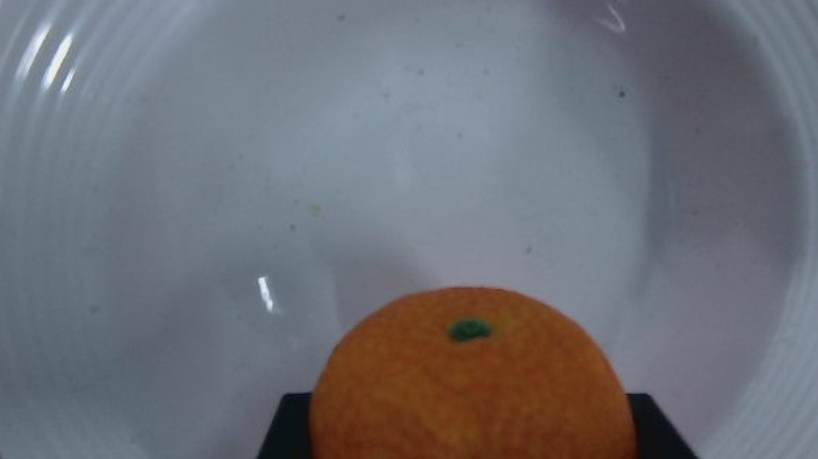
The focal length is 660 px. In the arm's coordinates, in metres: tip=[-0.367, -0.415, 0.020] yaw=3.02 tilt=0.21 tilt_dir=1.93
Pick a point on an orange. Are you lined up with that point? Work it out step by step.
Orange: at (468, 408)
Spot straight below the gripper: (461, 423)
Gap right in the picture: about -0.006 m
Gap up in the picture: about 0.032 m
Picture right, in the arm's axes = (cos(yaw), sin(yaw)) = (cos(3.02), sin(3.02)) = (-0.993, 0.121)
Picture up, in the arm's axes = (-sin(yaw), cos(yaw)) = (-0.121, -0.993)
Move = gap right * picture right + gap up * picture up = -0.006 * (-0.993, 0.121) + 0.032 * (-0.121, -0.993) = (0.002, -0.033) m
Target = tip + move = (-0.367, -0.415) + (0.002, -0.033) = (-0.365, -0.448) m
Distance to move = sqrt(0.002^2 + (-0.033)^2) = 0.033 m
Lined up (within 0.02 m)? 0.033 >= 0.02, so no
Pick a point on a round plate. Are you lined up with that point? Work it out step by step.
Round plate: at (279, 89)
Spot straight below the gripper: (461, 423)
Gap right in the picture: about -0.038 m
Gap up in the picture: about 0.082 m
Picture right, in the arm's axes = (cos(yaw), sin(yaw)) = (cos(3.02), sin(3.02)) = (-0.993, 0.121)
Picture up, in the arm's axes = (-sin(yaw), cos(yaw)) = (-0.121, -0.993)
Move = gap right * picture right + gap up * picture up = -0.038 * (-0.993, 0.121) + 0.082 * (-0.121, -0.993) = (0.028, -0.086) m
Target = tip + move = (-0.367, -0.415) + (0.028, -0.086) = (-0.339, -0.501) m
Distance to move = sqrt(0.028^2 + (-0.086)^2) = 0.090 m
Lined up (within 0.02 m)? 0.090 >= 0.02, so no
